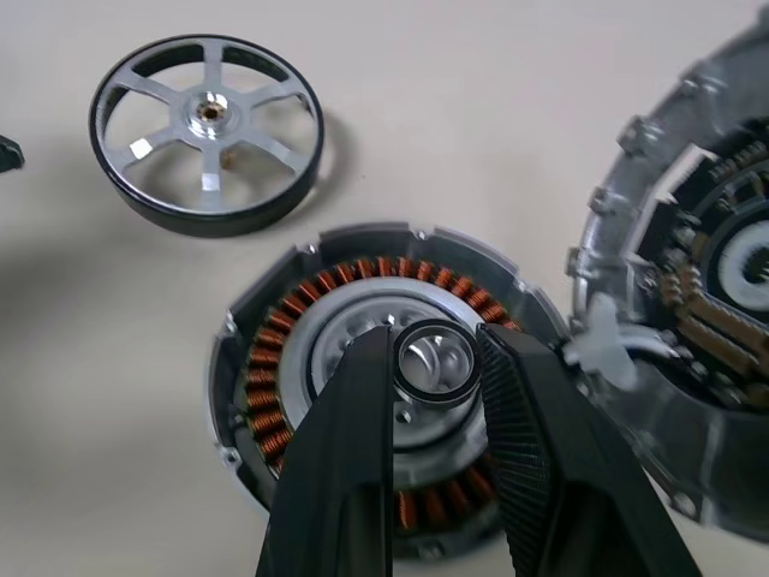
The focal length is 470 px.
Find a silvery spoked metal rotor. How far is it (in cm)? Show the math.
Location: (209, 114)
Opposite edges: (91, 136), (322, 136)
Size in pixels = 322 - 91 = 231 px
Physical size ≈ 8.1 cm
Depth = focal length * physical size / size in pixels = 470 * 8.1 / 231 = 16.5 cm
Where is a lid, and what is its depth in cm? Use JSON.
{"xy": [679, 257], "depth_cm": 10.3}
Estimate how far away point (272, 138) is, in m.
0.173
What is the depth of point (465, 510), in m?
0.107
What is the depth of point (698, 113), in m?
0.099
